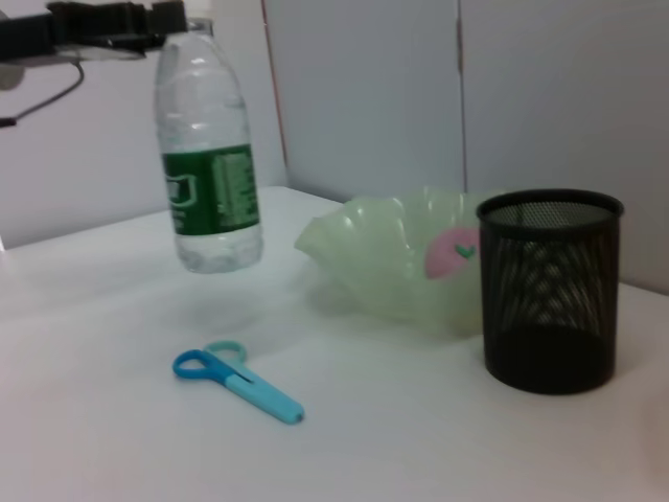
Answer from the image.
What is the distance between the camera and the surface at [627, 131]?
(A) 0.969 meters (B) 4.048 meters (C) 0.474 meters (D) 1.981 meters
C
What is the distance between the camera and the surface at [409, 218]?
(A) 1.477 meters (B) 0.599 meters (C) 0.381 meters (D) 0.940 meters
B
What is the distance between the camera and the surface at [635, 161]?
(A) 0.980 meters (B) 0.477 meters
B
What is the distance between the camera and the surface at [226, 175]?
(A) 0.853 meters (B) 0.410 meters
B
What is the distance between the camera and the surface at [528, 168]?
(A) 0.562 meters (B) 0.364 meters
A
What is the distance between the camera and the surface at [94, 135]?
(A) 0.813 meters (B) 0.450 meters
A
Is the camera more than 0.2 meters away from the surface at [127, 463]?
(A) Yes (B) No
A
